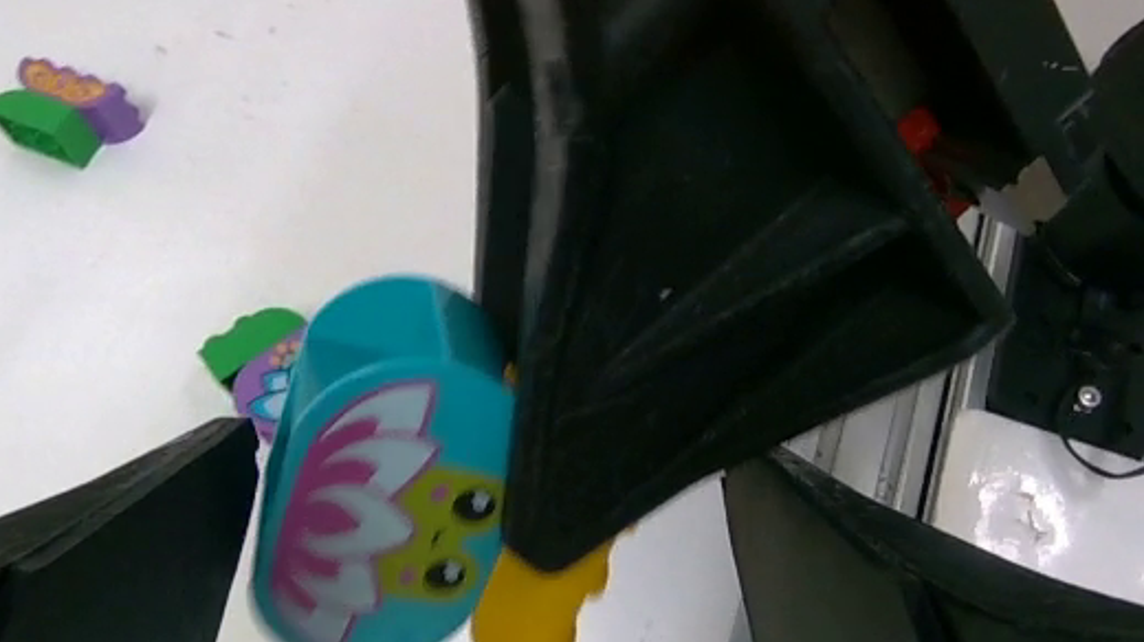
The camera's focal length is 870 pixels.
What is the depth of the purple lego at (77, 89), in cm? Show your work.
Physical size ~ 6.5 cm
Edges: (32, 57), (138, 131)
Size in pixels = sqrt((138 - 32)**2 + (131 - 57)**2) = 129 px
Depth = focal length * physical size / size in pixels = 870 * 6.5 / 129 = 43.8 cm
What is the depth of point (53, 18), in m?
0.515
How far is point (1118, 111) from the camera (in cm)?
32.2
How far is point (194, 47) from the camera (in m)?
0.499
